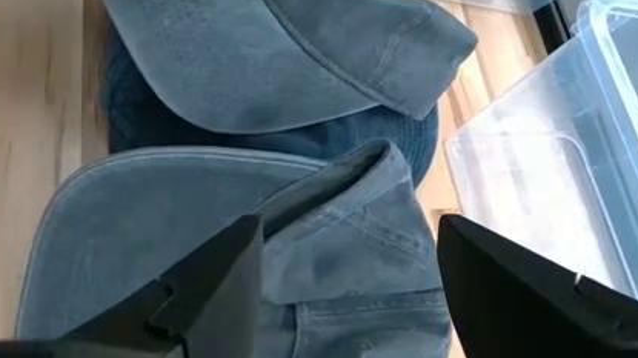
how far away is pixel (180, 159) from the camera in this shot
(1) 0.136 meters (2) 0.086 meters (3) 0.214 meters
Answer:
(3) 0.214 meters
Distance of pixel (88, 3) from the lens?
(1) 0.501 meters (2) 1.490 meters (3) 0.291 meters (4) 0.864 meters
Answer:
(3) 0.291 meters
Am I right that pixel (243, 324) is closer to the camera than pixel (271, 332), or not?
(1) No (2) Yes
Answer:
(2) Yes
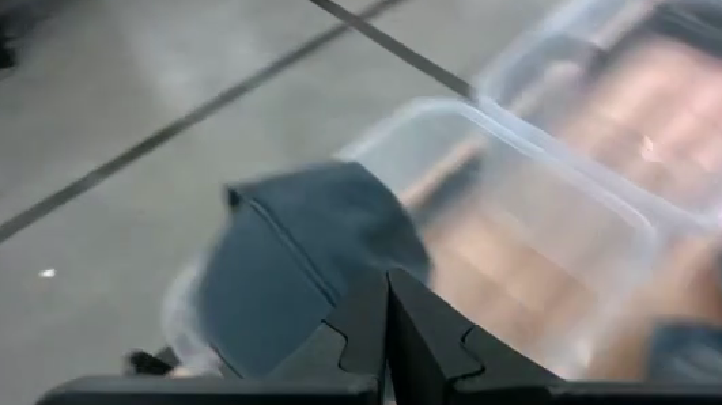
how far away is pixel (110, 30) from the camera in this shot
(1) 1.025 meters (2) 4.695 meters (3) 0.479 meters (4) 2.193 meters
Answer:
(4) 2.193 meters
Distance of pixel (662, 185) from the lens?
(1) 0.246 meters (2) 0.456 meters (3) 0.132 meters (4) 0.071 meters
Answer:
(2) 0.456 meters
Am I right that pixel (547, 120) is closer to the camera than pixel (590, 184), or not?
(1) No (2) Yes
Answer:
(1) No
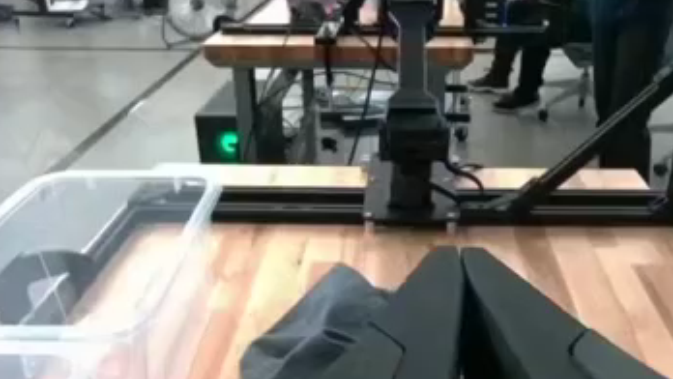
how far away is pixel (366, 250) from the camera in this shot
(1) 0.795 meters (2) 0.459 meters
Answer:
(1) 0.795 meters
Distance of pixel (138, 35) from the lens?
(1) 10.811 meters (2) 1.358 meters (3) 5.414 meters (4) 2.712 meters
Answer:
(3) 5.414 meters
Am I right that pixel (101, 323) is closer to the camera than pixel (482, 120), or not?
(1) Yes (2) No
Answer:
(1) Yes
